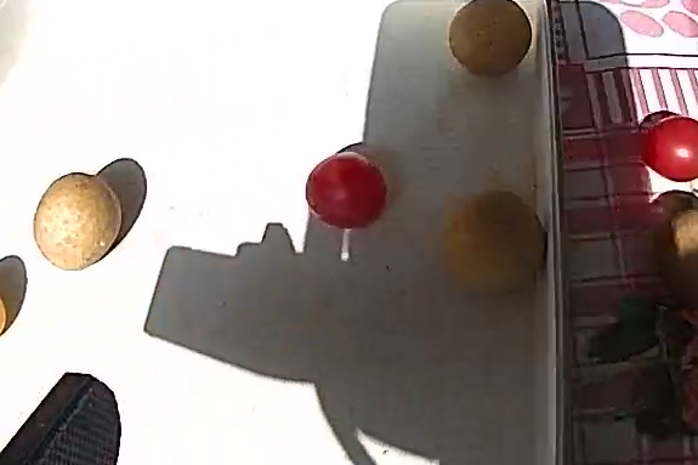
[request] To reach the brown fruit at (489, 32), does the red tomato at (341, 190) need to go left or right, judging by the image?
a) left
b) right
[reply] b
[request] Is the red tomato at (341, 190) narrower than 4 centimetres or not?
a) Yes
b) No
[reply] a
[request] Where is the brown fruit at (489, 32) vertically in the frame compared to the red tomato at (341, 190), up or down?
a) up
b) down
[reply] a
